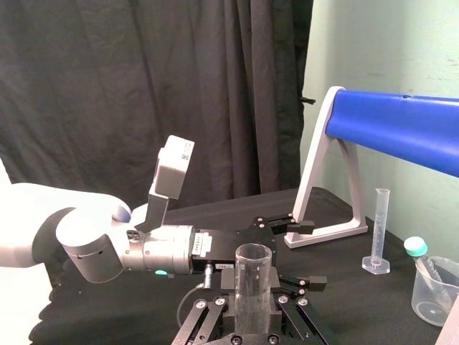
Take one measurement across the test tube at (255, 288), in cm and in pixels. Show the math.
Real size ≈ 1.7 cm
Endpoints: (235, 288), (270, 289)
Apparent size = √((270 − 235)² + (289 − 288)²) = 35 px
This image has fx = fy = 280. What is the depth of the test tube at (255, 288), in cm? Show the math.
Distance = focal length × real size ÷ apparent size = 280 × 1.7 ÷ 35 = 13.6 cm
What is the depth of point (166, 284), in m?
0.456
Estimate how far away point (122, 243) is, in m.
0.312
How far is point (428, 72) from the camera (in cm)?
68.7
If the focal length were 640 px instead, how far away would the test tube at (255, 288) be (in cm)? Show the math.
Distance = focal length × real size ÷ apparent size = 640 × 1.7 ÷ 35 = 31.1 cm
